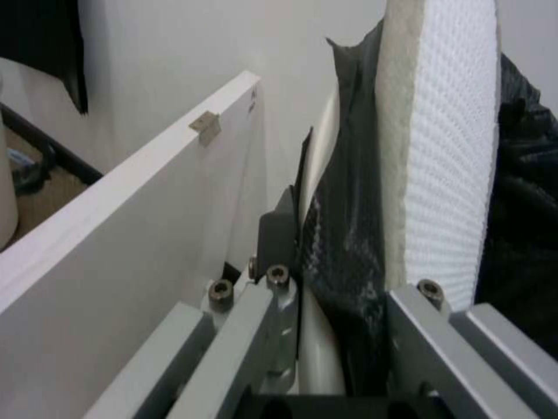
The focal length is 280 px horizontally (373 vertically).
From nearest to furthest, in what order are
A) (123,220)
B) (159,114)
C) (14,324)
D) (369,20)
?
1. (14,324)
2. (123,220)
3. (369,20)
4. (159,114)

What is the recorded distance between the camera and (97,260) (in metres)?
0.219

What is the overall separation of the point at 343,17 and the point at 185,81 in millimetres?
304

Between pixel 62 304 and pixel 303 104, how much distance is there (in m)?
0.385

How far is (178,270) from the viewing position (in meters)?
0.393

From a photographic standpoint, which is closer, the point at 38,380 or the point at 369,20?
the point at 38,380

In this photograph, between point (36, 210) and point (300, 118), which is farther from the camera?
point (36, 210)

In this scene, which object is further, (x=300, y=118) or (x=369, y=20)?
(x=300, y=118)

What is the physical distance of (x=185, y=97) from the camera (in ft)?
1.823

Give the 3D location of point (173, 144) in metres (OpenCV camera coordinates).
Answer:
(-0.107, -0.049, 0.290)

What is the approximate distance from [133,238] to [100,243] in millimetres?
41

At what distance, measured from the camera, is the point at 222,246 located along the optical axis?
23.59 inches

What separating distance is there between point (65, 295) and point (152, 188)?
0.092 meters

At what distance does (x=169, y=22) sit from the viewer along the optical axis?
507 mm

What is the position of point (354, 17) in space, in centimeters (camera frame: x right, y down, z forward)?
(10.9, -20.3, 40.1)

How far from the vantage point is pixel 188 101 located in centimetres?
55.8

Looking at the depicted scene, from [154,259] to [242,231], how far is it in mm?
332

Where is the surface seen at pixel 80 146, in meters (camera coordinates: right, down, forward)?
(-0.517, -0.119, 0.736)

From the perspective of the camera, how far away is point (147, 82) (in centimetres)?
57.6

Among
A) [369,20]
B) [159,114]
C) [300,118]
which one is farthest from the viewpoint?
[159,114]

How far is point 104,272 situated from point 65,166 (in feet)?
2.337

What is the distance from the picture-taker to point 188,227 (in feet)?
1.222

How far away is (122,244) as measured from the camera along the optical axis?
243mm
